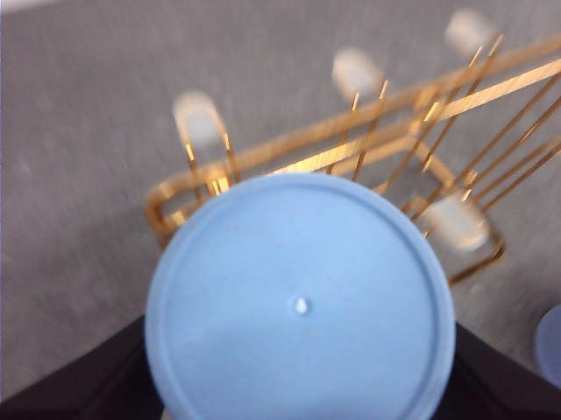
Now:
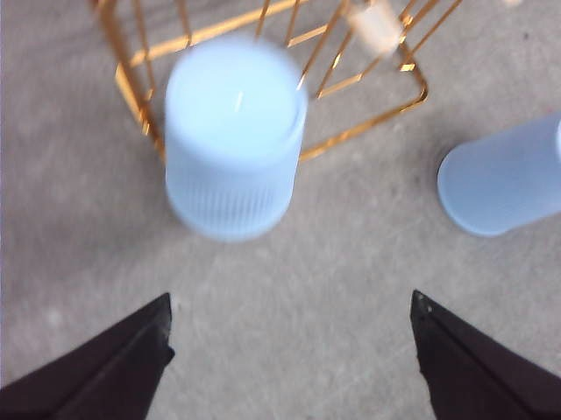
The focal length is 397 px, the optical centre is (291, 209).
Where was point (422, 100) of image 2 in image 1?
[498, 257]
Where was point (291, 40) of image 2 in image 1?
hidden
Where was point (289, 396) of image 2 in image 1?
out of view
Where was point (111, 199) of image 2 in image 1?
hidden
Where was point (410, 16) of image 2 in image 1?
[471, 169]
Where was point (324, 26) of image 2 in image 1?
[383, 187]
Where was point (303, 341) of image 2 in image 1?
out of view
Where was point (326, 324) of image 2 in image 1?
out of view
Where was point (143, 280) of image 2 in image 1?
out of view
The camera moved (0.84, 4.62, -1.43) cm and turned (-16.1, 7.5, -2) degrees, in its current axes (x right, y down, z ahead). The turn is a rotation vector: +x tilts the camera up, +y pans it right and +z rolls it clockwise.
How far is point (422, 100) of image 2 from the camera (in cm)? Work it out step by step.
Match in image 1: (498, 257)
Lens distortion: small
With the camera's turn undone = (498, 257) rotated by (16.1, -7.5, 2) degrees = (436, 151)
Disparity in y = 151 − 100 = 51 px
Pixels from centre = 151 − 209 = -58 px
Depth = (focal length × move down − pixels from centre × move ahead) ÷ disparity = (397 × 4.62 − (-58) × (-1.43)) ÷ 51 = (1834.14 − 82.94) ÷ 51 = 1751.2 ÷ 51 = 34.3 cm
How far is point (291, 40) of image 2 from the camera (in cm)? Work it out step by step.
Match in image 1: hidden, so can't triangulate
Depth ≈ 34.0 cm
